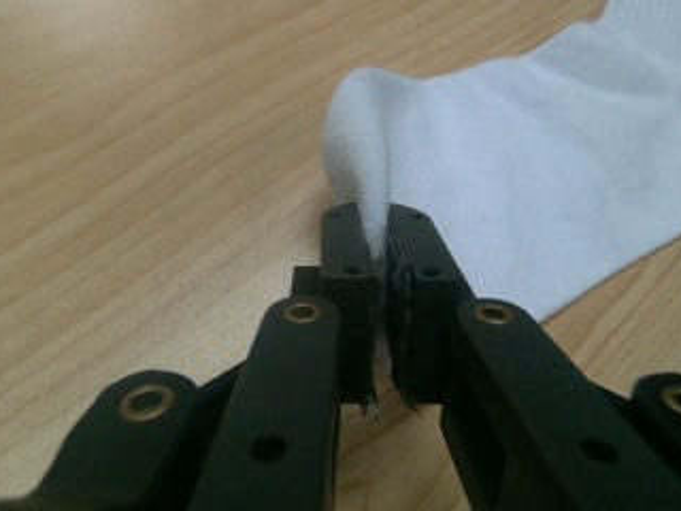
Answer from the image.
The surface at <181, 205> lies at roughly 12.9 centimeters from the camera.
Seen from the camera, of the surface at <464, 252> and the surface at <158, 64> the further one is the surface at <158, 64>.
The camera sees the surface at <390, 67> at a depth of 16.0 centimeters.
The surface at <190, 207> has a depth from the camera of 12.8 centimeters.
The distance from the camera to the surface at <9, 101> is 13.7 centimeters.
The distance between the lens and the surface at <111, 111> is 13.9 centimeters.
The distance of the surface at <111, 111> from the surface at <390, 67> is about 9.2 centimeters.
